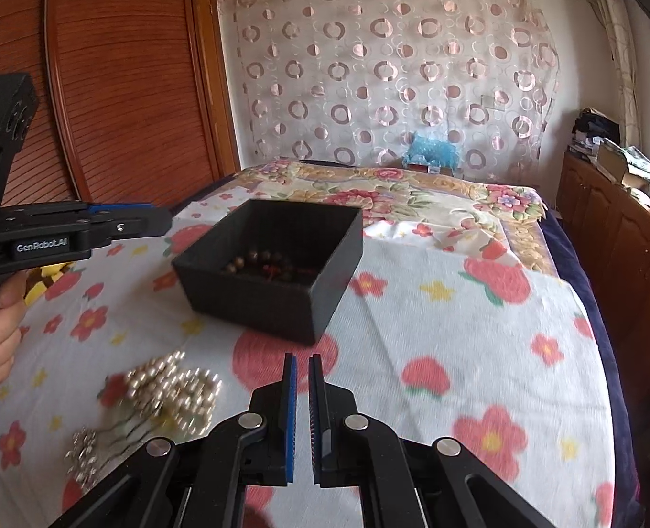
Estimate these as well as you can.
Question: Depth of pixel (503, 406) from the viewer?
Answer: 15.5 cm

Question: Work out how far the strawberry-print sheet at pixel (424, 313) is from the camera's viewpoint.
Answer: 23.4 cm

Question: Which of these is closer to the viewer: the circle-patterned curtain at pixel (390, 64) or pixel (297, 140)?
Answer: the circle-patterned curtain at pixel (390, 64)

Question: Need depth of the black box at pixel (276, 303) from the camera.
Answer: 19.7 cm

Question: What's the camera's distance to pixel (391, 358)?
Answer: 20.0 cm

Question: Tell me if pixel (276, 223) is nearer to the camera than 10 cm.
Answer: no

